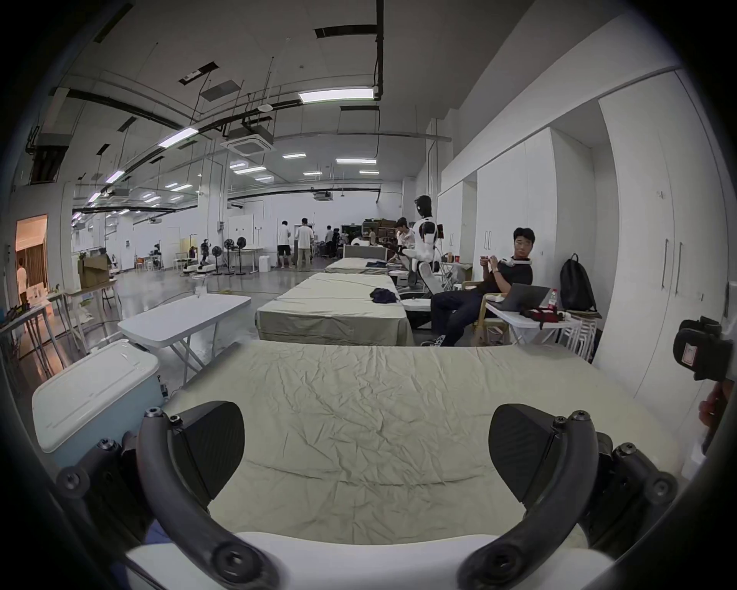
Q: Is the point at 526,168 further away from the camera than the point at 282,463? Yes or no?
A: Yes.
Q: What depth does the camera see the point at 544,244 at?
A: The estimated depth of the point at 544,244 from the camera is 1.59 m.
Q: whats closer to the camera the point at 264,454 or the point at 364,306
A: Between the point at 264,454 and the point at 364,306, the one more in the foreground is the point at 264,454.
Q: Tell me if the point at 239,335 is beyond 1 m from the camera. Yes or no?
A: Yes.
